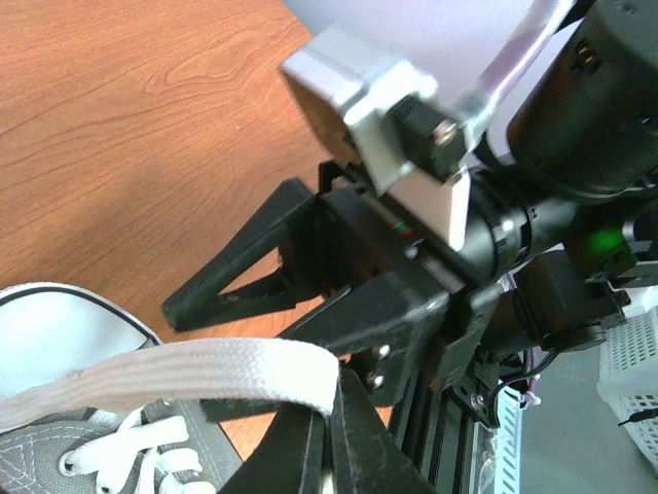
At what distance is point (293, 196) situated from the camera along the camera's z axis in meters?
0.171

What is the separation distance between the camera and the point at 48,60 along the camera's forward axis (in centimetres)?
27.6

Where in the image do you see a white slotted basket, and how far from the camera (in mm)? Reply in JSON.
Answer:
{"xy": [637, 360], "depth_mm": 574}

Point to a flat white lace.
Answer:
[185,371]

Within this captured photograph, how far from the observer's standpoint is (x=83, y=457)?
14.7 cm

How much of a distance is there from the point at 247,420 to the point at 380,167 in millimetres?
189

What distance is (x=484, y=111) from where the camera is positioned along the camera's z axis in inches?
4.47

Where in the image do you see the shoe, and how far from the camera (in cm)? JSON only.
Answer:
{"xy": [62, 453], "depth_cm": 14.9}

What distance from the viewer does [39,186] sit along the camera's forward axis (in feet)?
0.764

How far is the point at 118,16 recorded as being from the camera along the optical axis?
1.110ft

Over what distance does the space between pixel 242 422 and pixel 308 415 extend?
0.639ft

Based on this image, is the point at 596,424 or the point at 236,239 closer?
the point at 236,239

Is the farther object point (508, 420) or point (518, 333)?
point (508, 420)

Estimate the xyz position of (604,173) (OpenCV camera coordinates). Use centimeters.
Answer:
(10.9, -3.0, 15.6)

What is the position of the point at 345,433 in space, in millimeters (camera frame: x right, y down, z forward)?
(3, 30, 64)

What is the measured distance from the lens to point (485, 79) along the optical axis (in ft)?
0.384

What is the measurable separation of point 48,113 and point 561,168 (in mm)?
296

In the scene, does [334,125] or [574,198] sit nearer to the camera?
[334,125]

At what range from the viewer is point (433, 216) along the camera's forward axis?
0.486ft

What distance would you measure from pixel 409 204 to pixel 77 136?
231mm
